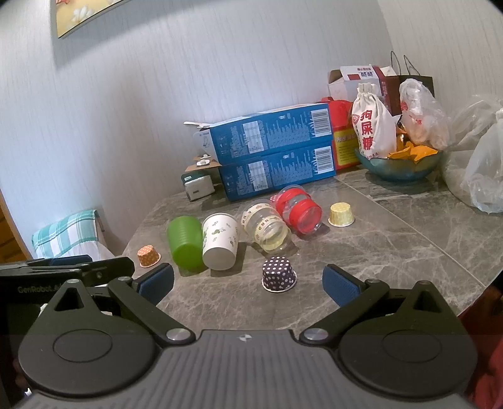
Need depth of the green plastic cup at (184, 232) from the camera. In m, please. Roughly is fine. 0.39 metres.
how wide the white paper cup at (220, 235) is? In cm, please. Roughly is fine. 5 centimetres.
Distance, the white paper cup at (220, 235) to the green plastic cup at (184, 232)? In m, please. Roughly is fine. 0.07 metres.
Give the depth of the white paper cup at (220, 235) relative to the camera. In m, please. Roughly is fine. 0.36 metres.
